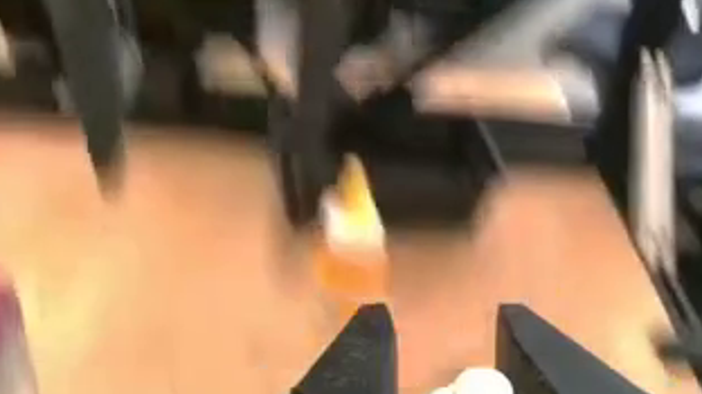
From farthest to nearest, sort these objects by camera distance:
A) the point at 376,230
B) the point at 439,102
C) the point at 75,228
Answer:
the point at 439,102 > the point at 75,228 > the point at 376,230

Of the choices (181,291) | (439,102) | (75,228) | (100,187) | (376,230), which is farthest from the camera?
(439,102)

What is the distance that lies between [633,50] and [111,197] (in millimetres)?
396

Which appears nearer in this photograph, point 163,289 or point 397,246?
point 163,289

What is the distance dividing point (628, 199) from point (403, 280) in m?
0.221

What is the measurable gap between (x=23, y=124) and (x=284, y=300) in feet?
0.942

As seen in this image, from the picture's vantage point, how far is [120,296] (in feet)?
1.434

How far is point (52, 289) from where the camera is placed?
43.5 centimetres

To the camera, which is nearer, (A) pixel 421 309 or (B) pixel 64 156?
(A) pixel 421 309

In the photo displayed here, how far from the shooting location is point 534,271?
0.492 m

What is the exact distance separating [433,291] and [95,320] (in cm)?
20.4

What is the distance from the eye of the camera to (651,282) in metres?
0.495

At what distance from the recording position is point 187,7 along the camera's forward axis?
0.714 feet

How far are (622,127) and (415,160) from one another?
16.7cm

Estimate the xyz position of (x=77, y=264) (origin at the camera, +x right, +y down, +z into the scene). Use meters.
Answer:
(-0.168, 0.042, 0.456)

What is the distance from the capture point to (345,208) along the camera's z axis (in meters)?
0.355

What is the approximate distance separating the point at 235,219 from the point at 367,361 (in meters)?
0.432

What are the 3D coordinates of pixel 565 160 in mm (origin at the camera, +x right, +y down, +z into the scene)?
(182, -30, 608)

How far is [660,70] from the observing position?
53.8cm

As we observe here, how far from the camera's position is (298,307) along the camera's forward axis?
0.443 meters

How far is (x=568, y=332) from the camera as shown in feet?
1.460

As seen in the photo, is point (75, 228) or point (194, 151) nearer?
point (75, 228)

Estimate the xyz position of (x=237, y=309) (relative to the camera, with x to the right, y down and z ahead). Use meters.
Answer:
(-0.067, 0.067, 0.436)
